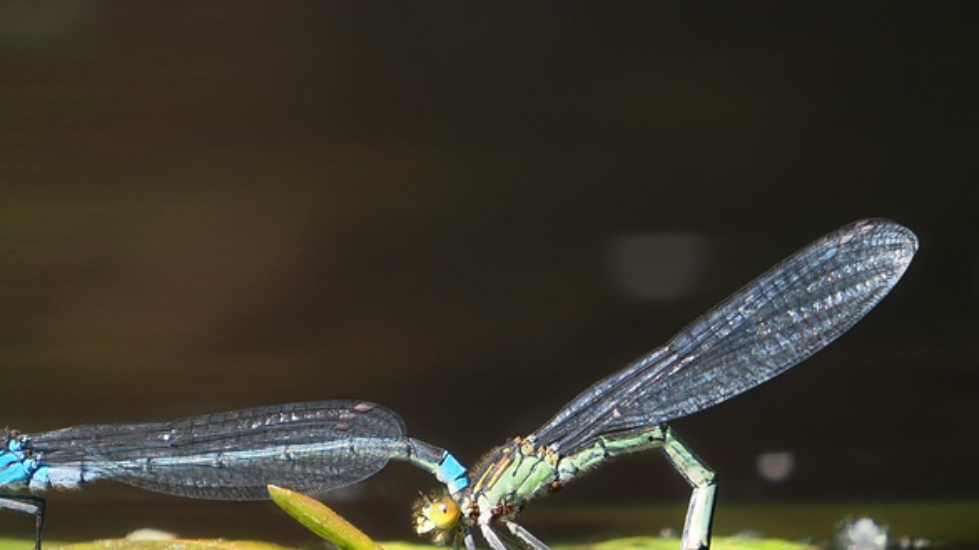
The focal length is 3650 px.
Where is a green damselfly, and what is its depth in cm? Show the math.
Position in the image: (679, 390)
Edges: (466, 542), (911, 233)
Size in the image = √((911 - 466)² + (542 - 233)²) = 542 px
True size ≈ 3.2 cm
Depth = focal length × true size / size in the image = 3650 × 3.2 / 542 = 21.5 cm
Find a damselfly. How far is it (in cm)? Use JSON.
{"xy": [159, 460], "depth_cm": 20.6}
